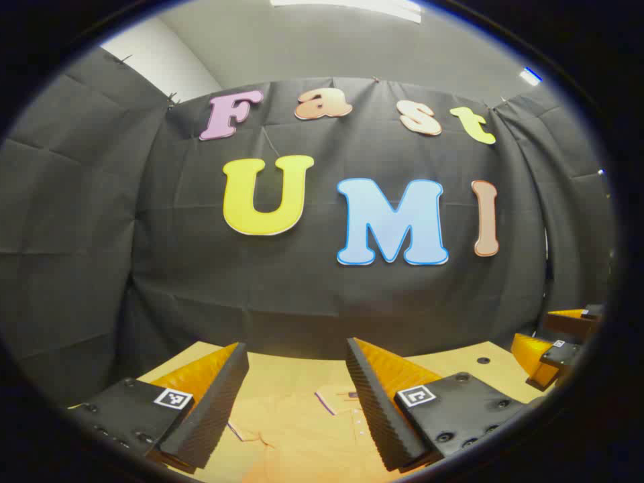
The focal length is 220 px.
Measured from the camera, the point at <448, 284> is 62.9 cm away.
Comparing the point at <469, 301> and the point at <131, 262>, the more distant object is the point at <131, 262>.
Seen from the camera, the point at <343, 259> lies at a depth of 68.3 cm.
The camera sees the point at <243, 108> at a depth of 77.8 cm.
Seen from the camera, the point at <303, 350> lies at a depth of 65.4 cm.
A straight line from the point at <335, 192> to the point at <448, 284> would be 52.9 cm long.
